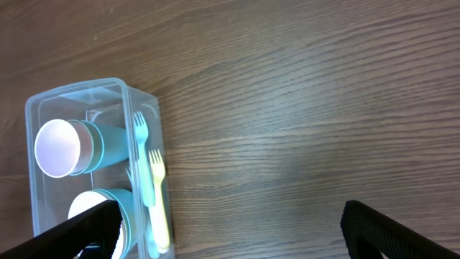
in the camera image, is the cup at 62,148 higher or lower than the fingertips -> higher
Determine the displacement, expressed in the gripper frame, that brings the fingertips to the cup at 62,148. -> left by 0.213 m, down by 0.075 m, forward by 0.186 m
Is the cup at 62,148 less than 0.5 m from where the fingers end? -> yes
